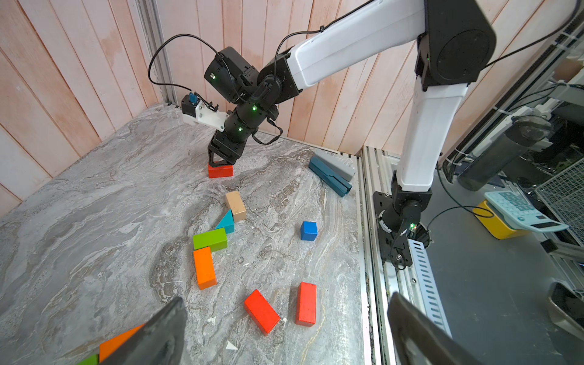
farther one between point (198, 280) and point (83, 132):
Point (83, 132)
point (174, 165) depth value:
53 cm
point (275, 86)–point (99, 309) distance:
43 cm
camera depth of point (99, 309):
32 cm
point (258, 193) distance from viewpoint:
52 cm
point (275, 86) depth (from camera):
34 cm
point (406, 152) distance to camera:
40 cm
distance point (198, 280) to point (174, 165):
31 cm
